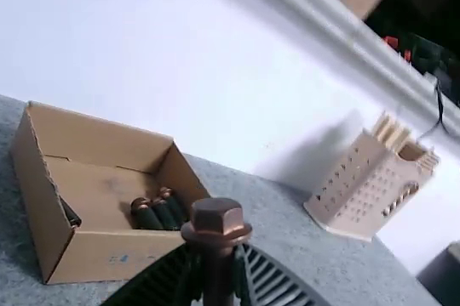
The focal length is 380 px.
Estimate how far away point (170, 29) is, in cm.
43.0
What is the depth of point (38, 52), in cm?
39.0
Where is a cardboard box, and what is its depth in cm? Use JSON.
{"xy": [99, 163], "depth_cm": 39.1}
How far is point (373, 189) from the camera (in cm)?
58.8
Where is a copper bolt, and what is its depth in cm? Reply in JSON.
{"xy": [216, 229], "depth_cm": 10.6}
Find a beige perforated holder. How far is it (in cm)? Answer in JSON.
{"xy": [385, 167], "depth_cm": 56.3}
